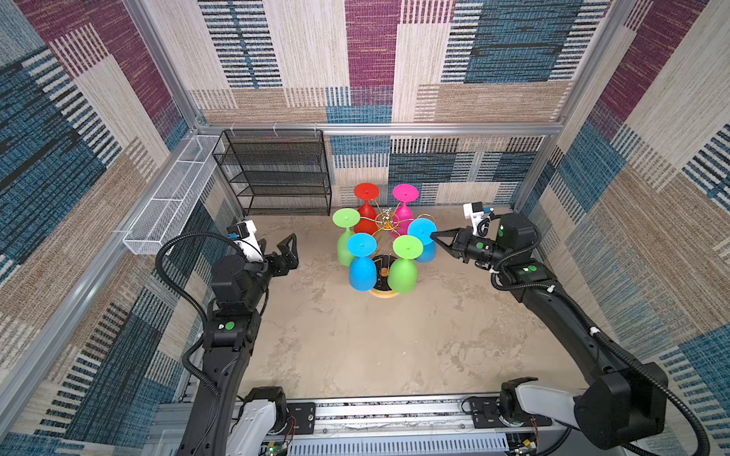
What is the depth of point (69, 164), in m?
0.550
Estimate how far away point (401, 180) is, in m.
1.165
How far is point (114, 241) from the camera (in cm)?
62.8
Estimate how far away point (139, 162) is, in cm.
72.4
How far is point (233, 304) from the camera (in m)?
0.521
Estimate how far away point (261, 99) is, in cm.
89.1
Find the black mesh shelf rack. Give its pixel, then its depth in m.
(278, 172), 1.130 m
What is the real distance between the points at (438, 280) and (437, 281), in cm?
0.8
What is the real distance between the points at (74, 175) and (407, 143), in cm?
88.0
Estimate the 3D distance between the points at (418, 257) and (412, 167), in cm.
53.0
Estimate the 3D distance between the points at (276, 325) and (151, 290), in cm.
34.8
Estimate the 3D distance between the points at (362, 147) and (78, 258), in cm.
81.5
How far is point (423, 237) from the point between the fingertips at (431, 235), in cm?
2.2
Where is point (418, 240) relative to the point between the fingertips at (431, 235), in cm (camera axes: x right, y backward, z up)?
-3.7, 1.8, -1.3
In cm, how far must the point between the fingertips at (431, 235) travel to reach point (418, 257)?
8.3
